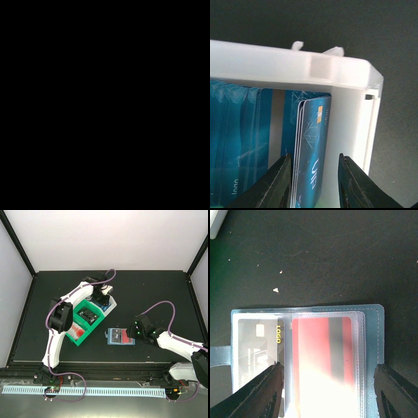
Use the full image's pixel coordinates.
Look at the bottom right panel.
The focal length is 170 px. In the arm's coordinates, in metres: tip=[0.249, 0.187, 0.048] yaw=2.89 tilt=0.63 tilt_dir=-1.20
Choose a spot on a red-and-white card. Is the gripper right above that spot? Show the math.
Red-and-white card: at (321, 357)
Where the gripper would land: (344, 362)
Gap right in the image ~ -0.018 m
Gap up in the image ~ 0.002 m
Image right, in the arm's axes = (cos(yaw), sin(yaw)) = (cos(2.89), sin(2.89)) = (-0.969, 0.249)
Image up, in the arm's axes = (-sin(yaw), cos(yaw)) = (-0.249, -0.969)
Move = gap right * image right + gap up * image up = -0.018 * (-0.969, 0.249) + 0.002 * (-0.249, -0.969) = (0.017, -0.006) m
Target = tip + move = (0.249, 0.187) + (0.017, -0.006) = (0.266, 0.181) m
Length of the move = sqrt(0.017**2 + (-0.006)**2) = 0.018 m
Lined up (within 0.02 m)? 0.018 < 0.02, so yes
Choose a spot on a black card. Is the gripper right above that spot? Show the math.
Black card: at (258, 349)
Where the gripper would land: (344, 362)
Gap right in the image ~ -0.082 m
Gap up in the image ~ 0.004 m
Image right, in the arm's axes = (cos(yaw), sin(yaw)) = (cos(2.89), sin(2.89)) = (-0.969, 0.249)
Image up, in the arm's axes = (-sin(yaw), cos(yaw)) = (-0.249, -0.969)
Move = gap right * image right + gap up * image up = -0.082 * (-0.969, 0.249) + 0.004 * (-0.249, -0.969) = (0.078, -0.024) m
Target = tip + move = (0.249, 0.187) + (0.078, -0.024) = (0.327, 0.163) m
Length of the move = sqrt(0.078**2 + (-0.024)**2) = 0.082 m
Lined up (within 0.02 m)? 0.082 >= 0.02, so no
